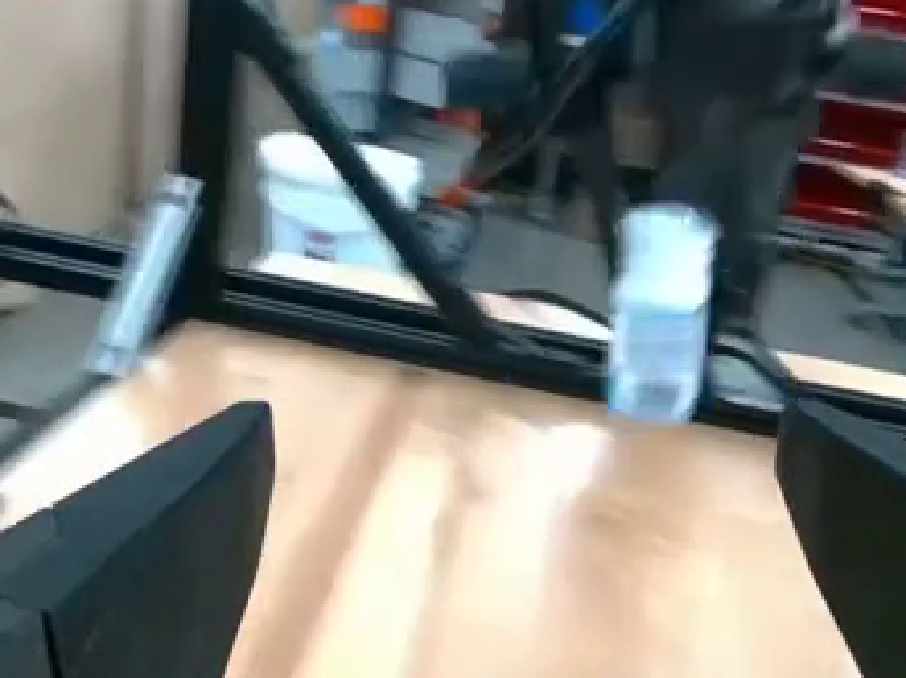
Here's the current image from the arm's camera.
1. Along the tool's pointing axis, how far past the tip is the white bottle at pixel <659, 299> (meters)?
approximately 0.229 m
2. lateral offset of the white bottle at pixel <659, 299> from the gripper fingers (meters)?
0.078 m to the right
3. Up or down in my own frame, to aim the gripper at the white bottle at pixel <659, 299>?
down
